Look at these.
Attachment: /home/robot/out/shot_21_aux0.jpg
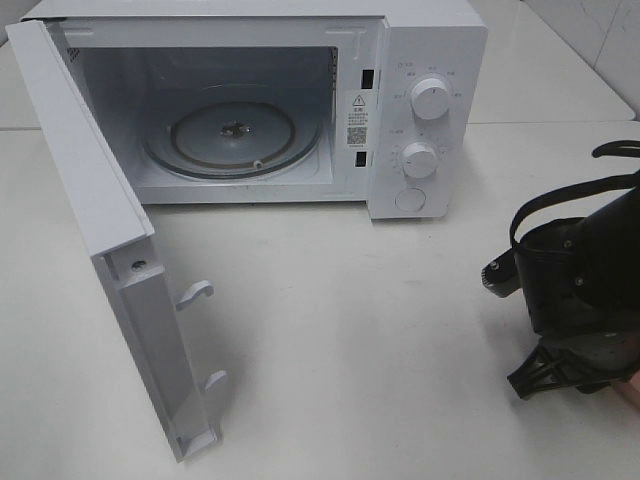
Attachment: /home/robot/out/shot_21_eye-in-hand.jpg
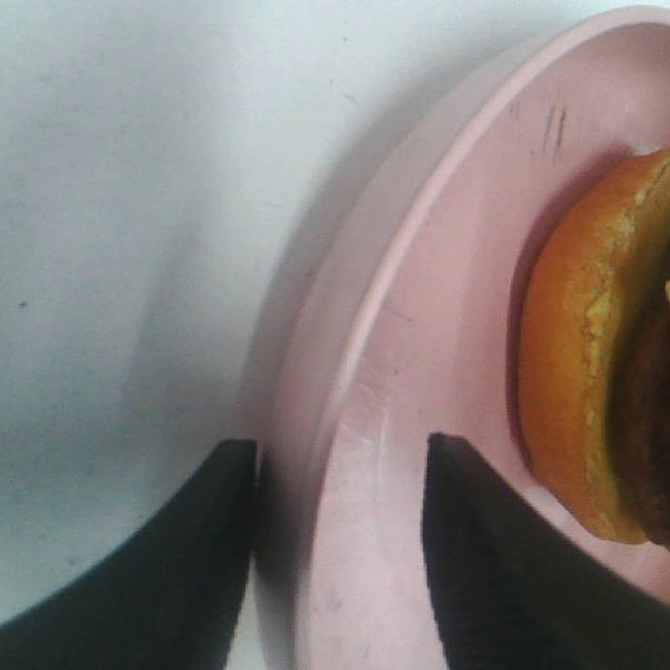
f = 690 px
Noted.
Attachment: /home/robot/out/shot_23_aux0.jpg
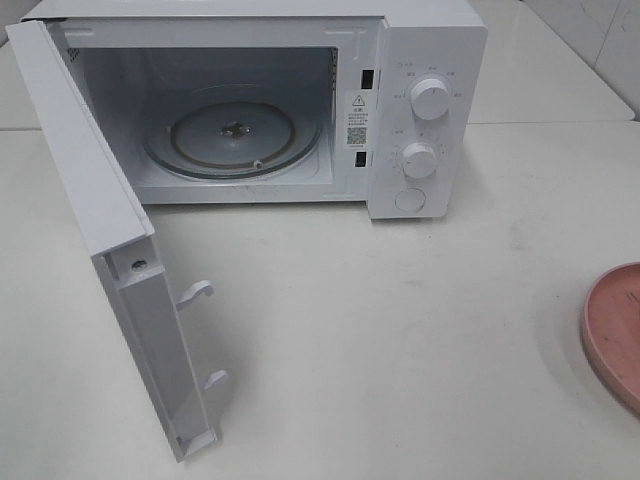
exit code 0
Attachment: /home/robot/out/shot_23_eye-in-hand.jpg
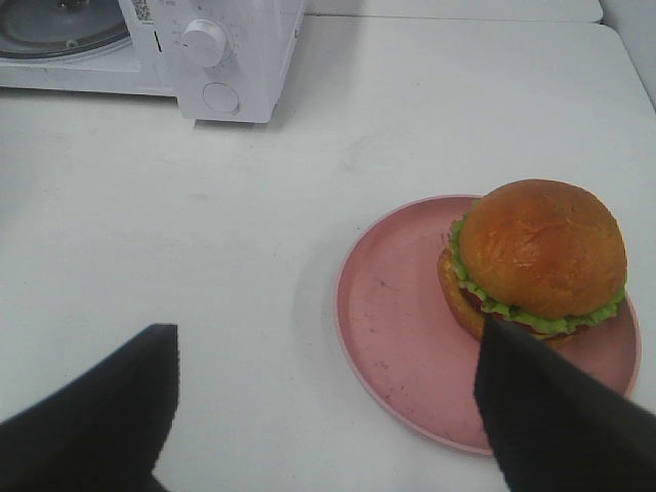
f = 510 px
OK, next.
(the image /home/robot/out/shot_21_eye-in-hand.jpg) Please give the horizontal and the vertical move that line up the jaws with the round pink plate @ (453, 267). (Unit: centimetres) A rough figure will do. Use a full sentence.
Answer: To line the gripper up with the round pink plate @ (453, 267), it should move 3 centimeters to the right and 2 centimeters up.
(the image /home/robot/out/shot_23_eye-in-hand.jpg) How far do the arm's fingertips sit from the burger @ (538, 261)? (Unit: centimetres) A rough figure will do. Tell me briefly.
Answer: Straight-line range from the fingertips to the burger @ (538, 261): 24 centimeters.
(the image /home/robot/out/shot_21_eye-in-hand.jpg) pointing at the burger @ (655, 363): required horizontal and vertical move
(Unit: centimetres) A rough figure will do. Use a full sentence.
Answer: The planar move that aligns the end effector with the burger @ (655, 363) is 7 centimeters to the right and 1 centimeter up.
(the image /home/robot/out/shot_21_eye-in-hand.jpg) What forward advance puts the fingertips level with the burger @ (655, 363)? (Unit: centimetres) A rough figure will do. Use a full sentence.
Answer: Measured along the approach axis, the fingertips are short of the burger @ (655, 363) by 3 centimeters.
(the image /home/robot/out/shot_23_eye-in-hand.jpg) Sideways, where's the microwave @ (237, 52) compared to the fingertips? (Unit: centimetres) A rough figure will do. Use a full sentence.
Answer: Lining my fingers up with the microwave @ (237, 52) takes a sideways move of 7 centimeters to the left.
